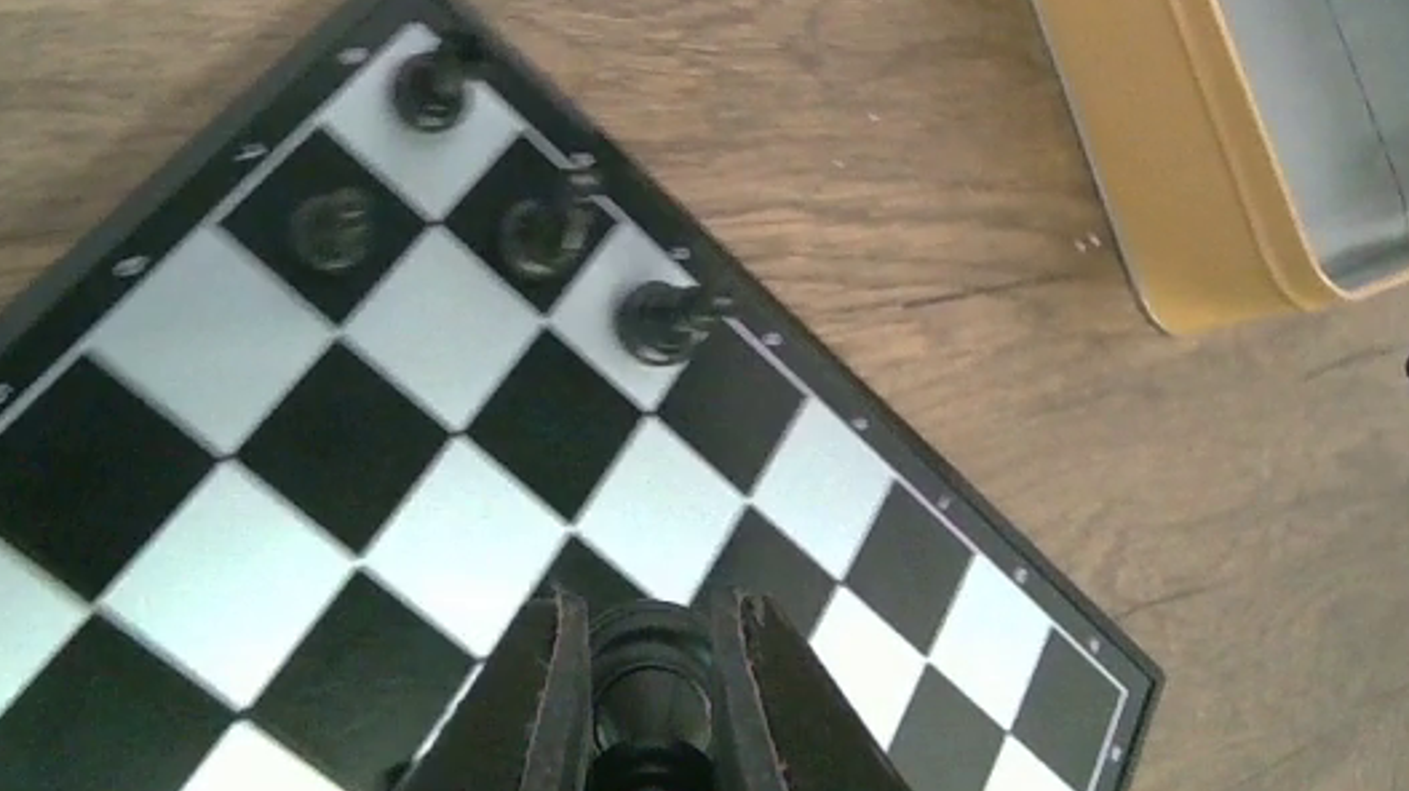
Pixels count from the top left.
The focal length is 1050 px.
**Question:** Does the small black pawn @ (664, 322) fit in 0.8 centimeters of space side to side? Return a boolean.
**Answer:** false

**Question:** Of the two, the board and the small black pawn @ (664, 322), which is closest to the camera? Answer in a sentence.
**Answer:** The board is in front.

